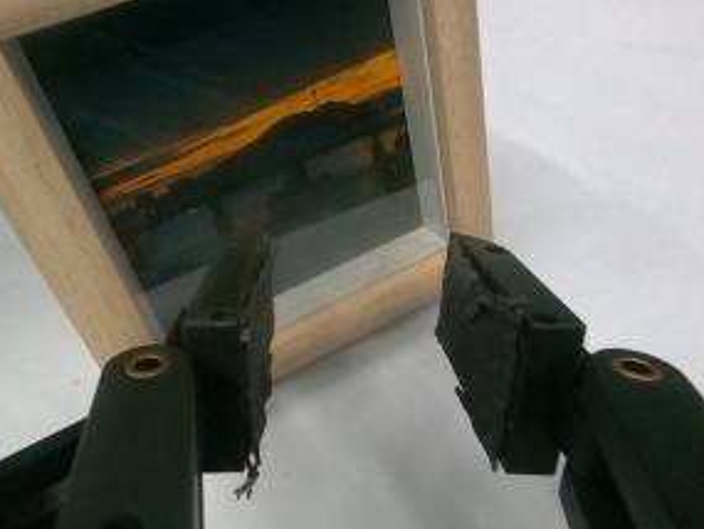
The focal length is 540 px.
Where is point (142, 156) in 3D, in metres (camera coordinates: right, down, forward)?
(-0.052, -0.027, 0.129)

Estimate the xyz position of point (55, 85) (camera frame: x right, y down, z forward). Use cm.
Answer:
(-6.5, -3.9, 11.1)

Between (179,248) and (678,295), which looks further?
(678,295)

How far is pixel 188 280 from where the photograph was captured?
5.67 inches

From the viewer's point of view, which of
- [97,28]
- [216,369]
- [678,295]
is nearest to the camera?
[216,369]

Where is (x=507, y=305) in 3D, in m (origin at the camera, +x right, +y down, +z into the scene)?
(0.022, 0.006, 0.080)

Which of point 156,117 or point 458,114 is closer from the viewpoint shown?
point 156,117

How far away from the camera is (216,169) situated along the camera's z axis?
14.0cm

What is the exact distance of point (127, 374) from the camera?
0.214 feet

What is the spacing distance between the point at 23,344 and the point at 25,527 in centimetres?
13.6

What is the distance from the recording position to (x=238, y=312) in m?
0.073

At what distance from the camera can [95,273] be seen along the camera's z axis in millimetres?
120

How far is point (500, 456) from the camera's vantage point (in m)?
0.084

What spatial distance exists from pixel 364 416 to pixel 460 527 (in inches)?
1.50

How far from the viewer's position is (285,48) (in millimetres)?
134

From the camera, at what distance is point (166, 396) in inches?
2.42

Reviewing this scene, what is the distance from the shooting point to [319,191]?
156 millimetres

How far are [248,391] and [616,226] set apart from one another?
17.1 cm

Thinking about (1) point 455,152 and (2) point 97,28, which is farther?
(1) point 455,152

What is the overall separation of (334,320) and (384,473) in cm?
4.5

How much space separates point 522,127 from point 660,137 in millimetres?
54

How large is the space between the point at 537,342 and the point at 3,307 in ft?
0.597

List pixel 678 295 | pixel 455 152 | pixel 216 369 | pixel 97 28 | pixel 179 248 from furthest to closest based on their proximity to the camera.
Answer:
1. pixel 678 295
2. pixel 455 152
3. pixel 179 248
4. pixel 97 28
5. pixel 216 369
